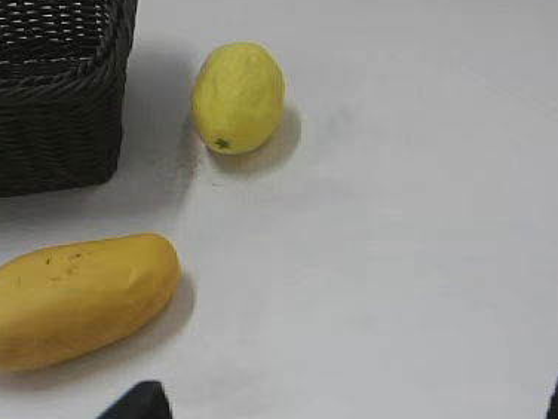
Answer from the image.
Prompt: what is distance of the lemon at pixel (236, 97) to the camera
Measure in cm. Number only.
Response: 46.3

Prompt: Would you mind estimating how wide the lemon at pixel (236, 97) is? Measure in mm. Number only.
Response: 59

